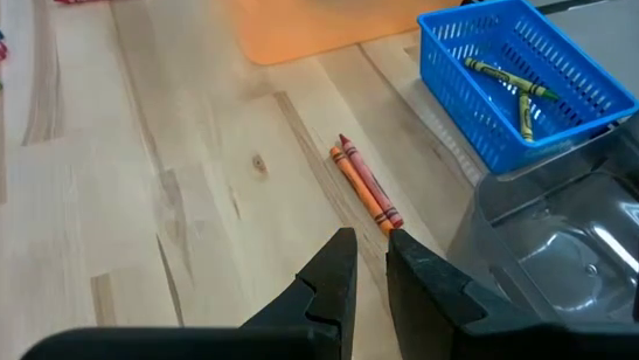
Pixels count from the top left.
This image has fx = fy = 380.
Question: With x increasing to the right across the image, is the x-coordinate of the green crayon at 506,77 greater than that of the orange crayon at 340,158?
Answer: yes

Question: If this photo were rotated 180 degrees, which would then sit nearer the bottom edge, the green crayon at 506,77 or the orange crayon at 340,158?
Answer: the green crayon

Question: Starting at the middle of the photo, does the path to the green crayon at 506,77 head towards or away from the left border?
Answer: away from

Question: With the gripper at the image centre, which of its sides is more likely to bump the blue bin at 497,30, left or right?
Answer: right

